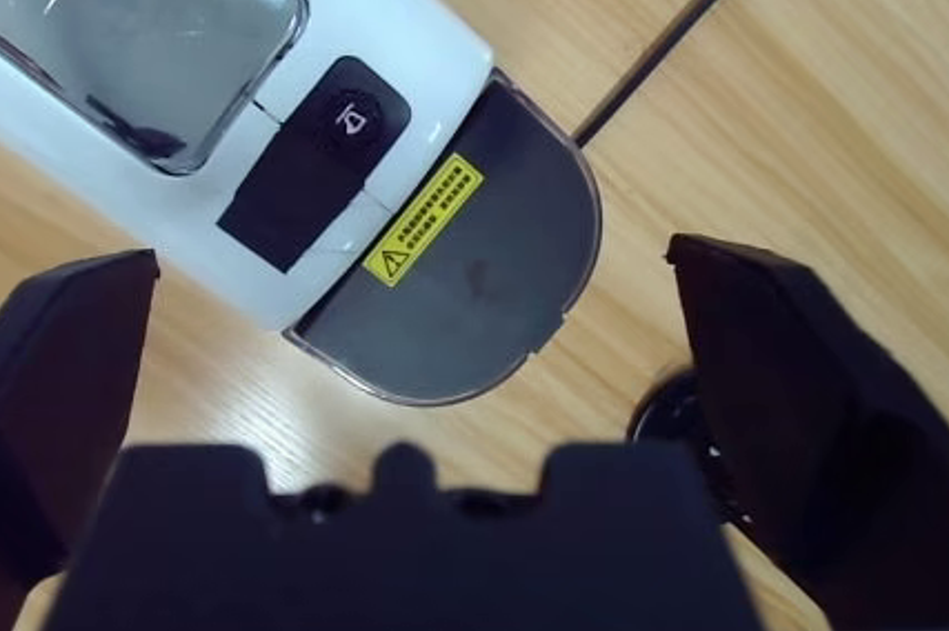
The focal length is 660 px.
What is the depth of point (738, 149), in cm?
38.2
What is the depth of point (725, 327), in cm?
10.1
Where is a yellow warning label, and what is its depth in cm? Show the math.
Pixel: (458, 178)
Edges: (376, 276), (470, 164)
Size in pixels = √((470 - 376)² + (276 - 164)²) = 146 px
Physical size ≈ 4.5 cm
Distance from the camera = focal length · physical size / size in pixels = 660 · 4.5 / 146 = 20.3 cm
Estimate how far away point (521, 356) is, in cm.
21.7
